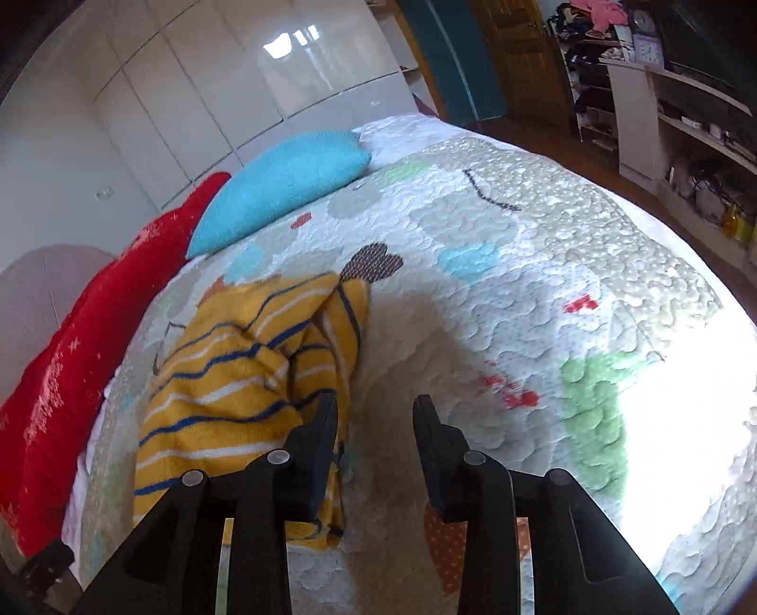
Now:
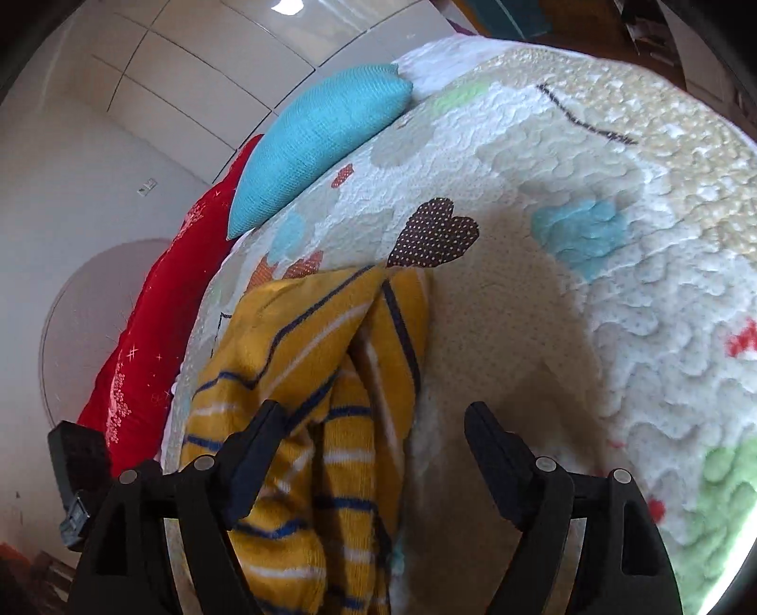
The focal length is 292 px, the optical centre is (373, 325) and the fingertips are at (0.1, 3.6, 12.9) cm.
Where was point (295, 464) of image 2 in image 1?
[278, 372]
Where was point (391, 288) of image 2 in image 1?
[342, 289]
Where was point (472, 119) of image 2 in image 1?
[411, 190]
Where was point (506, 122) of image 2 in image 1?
[434, 195]
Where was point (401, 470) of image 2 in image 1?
[350, 389]
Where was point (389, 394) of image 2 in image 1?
[342, 342]
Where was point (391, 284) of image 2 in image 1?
[342, 287]
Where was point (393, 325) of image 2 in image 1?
[344, 308]
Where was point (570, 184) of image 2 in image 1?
[468, 235]
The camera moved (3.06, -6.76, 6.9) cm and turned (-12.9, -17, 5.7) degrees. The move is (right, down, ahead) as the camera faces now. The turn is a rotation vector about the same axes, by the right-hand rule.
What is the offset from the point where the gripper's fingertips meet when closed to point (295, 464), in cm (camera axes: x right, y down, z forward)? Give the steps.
In image 1: (278, 372)
Lens distortion: too large to triangulate
Estimated depth ~ 11.4 cm
Right of the camera ~ -3.4 cm
Down from the camera ~ 6.0 cm
Offset = (right, down, depth) - fingertips = (-3.4, 6.0, 11.4) - (0.1, 3.6, 12.9) = (-3.5, 2.4, -1.5) cm
If I closed now, would that point be between the fingertips? no
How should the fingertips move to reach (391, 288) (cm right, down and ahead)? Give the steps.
In image 1: (342, 289)
Lens distortion: small
With the camera's turn undone = (342, 289) rotated by (12.9, 17, -5.7) degrees = (423, 217)
Disparity in y = 217 - 288 = -71 px
Pixels from centre = 217 - 325 = -108 px
Depth = (focal length * move down - pixels from centre * move ahead) / disparity = (292 * (-6.76) - (-108) * 6.9) / (-71) = (-1973.92 - (-745.2)) / (-71) = -1228.72 / (-71) = 17.3 cm
Right of the camera = (x - centre x) * depth / focal length = (391 - 373) * 17.3 / 292 = 1.1 cm
Down from the camera = (y - centre y) * depth / focal length = (288 - 325) * 17.3 / 292 = -2.2 cm
Offset = (right, down, depth) - fingertips = (1.1, -2.2, 17.3) - (0.1, 3.6, 12.9) = (1.0, -5.8, 4.4) cm
If I closed now, would that point be between the fingertips? no
